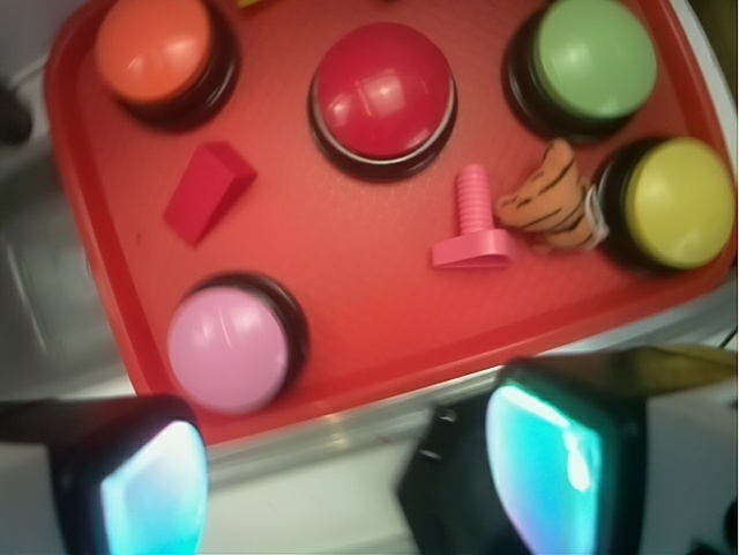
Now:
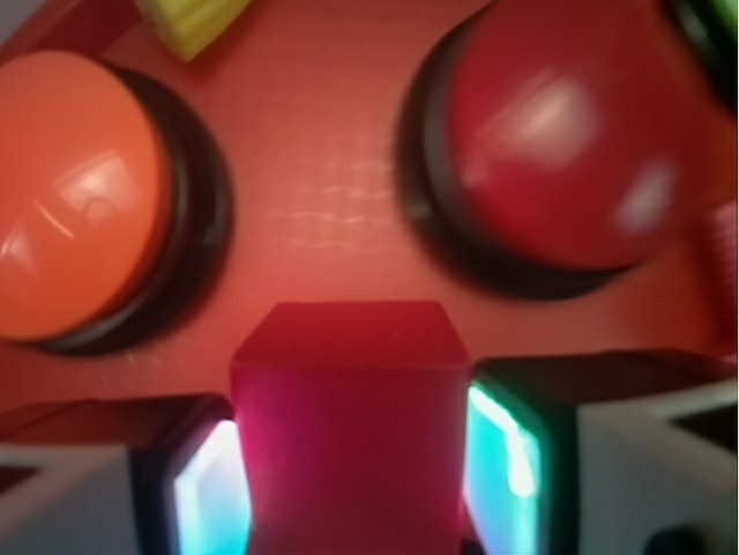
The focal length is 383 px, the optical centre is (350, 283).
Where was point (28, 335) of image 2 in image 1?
[127, 98]
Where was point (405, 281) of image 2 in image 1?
[298, 151]
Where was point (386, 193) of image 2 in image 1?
[306, 105]
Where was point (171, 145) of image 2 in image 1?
[213, 43]
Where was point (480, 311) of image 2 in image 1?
[328, 180]
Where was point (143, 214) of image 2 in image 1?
[190, 66]
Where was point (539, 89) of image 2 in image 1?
[360, 72]
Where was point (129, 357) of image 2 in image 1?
[162, 136]
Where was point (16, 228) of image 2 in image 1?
[141, 55]
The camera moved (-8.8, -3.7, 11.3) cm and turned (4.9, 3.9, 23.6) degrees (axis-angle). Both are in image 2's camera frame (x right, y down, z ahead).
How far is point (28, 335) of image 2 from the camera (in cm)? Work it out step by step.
Match in image 1: (127, 98)
Lens distortion: too large to triangulate
Estimated depth ~ 8.4 cm
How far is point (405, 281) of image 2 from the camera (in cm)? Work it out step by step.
Match in image 1: (298, 151)
Lens distortion: small
Corrected for the turn = (298, 151) rotated by (-4.9, -3.9, -23.6) degrees = (231, 221)
Parallax in x = 231 - 405 = -174 px
Pixels from centre = 231 - 350 = -119 px
Depth = (focal length * move right - pixels from centre * move ahead) / parallax = (383 * (-8.8) - (-119) * 11.3) / (-174) = (-3370.4 - (-1344.7)) / (-174) = -2025.7 / (-174) = 11.6 cm
